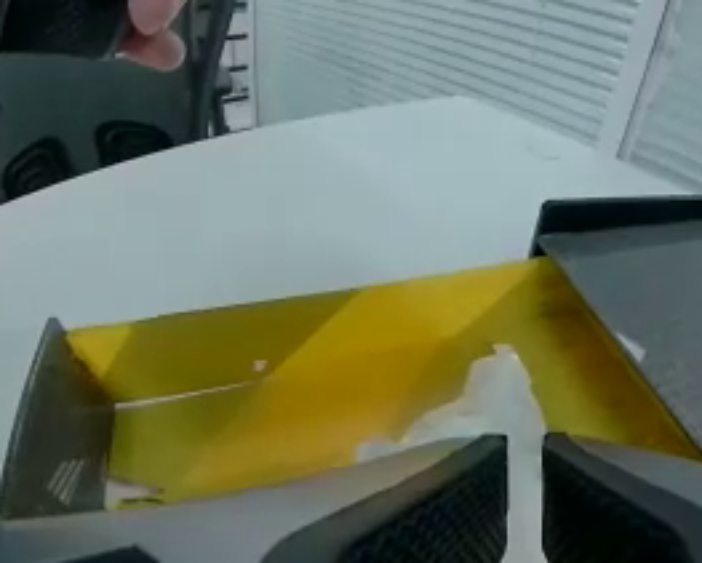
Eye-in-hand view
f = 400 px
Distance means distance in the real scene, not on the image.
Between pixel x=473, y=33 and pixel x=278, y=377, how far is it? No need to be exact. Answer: Around 22 in.
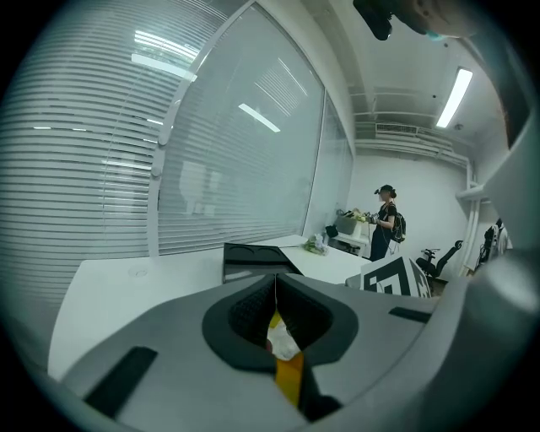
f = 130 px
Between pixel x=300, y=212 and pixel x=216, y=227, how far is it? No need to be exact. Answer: Around 28 in.
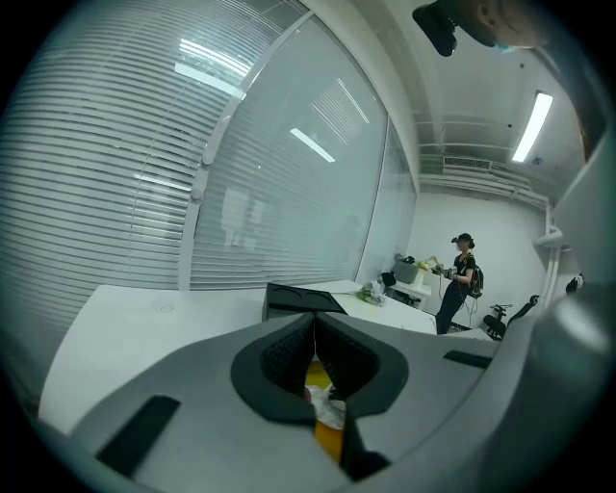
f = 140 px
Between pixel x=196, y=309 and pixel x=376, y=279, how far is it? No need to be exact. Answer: Around 65 in.
